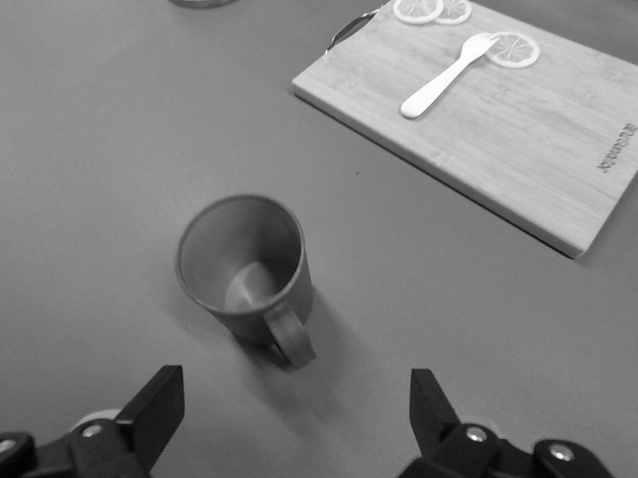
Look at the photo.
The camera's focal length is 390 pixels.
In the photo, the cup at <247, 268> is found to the left of the gripper.
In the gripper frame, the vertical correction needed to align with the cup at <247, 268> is 2.7 cm up.
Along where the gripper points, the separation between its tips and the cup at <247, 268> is 16.3 cm.
